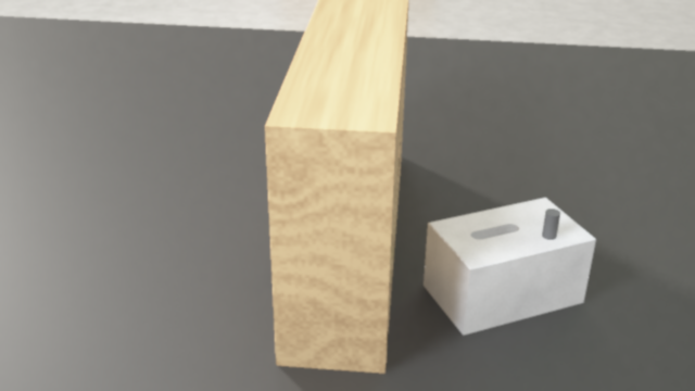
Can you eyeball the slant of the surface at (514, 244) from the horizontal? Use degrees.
0 degrees

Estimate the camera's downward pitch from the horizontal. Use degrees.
30 degrees

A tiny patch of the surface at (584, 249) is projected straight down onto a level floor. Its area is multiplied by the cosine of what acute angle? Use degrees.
90 degrees

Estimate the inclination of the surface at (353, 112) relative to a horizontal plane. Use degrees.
0 degrees

